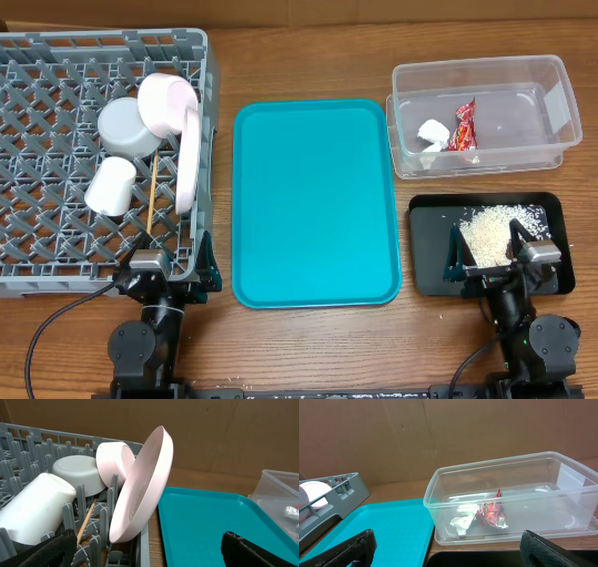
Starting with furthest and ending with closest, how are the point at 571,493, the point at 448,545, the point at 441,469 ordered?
the point at 441,469 > the point at 448,545 > the point at 571,493

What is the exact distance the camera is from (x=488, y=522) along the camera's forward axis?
29.3cm

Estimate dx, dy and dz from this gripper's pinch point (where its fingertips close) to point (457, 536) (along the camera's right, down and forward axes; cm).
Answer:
(2.3, 7.9, 22.6)

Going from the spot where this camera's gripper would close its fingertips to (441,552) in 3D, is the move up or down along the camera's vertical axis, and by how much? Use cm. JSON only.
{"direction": "down", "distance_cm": 8.3}

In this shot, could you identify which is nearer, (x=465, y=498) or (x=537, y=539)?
(x=537, y=539)

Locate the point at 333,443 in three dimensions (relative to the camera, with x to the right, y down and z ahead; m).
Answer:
(-0.496, -0.168, 0.653)

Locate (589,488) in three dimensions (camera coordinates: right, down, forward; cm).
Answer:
(22.0, 0.9, 23.1)

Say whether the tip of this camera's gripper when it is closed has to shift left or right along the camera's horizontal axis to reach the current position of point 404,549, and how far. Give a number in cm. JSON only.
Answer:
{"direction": "left", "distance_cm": 9.5}

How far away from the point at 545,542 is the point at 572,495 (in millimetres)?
228

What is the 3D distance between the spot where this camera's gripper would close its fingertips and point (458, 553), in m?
0.175

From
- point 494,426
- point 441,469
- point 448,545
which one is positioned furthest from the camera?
point 494,426

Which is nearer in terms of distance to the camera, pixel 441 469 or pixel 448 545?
pixel 448 545

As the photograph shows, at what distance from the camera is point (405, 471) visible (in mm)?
664

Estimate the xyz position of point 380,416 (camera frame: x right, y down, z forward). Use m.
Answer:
(-0.251, -0.247, 0.567)

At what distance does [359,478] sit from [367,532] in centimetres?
57.3

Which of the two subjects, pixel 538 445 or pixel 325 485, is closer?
pixel 325 485

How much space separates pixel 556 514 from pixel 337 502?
589 millimetres

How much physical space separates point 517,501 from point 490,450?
0.355 m

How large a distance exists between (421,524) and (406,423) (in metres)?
0.383

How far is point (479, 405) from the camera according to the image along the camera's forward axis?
0.506m

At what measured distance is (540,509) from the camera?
0.266 meters

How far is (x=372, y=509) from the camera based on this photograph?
513mm

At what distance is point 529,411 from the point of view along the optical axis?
1.626 ft

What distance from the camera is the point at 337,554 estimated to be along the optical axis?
0.064m

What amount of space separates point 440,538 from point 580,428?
575mm

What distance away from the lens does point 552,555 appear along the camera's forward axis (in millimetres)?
67

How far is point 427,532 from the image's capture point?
1.200ft
